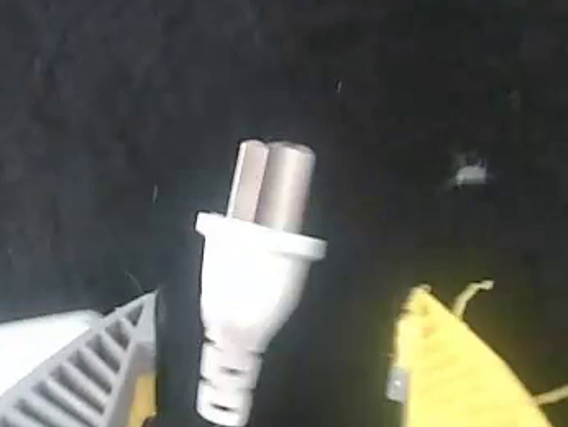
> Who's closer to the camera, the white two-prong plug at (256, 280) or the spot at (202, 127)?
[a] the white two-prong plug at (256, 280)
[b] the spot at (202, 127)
a
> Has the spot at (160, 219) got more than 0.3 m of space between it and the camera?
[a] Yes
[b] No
b
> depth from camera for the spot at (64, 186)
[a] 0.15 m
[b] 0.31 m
a
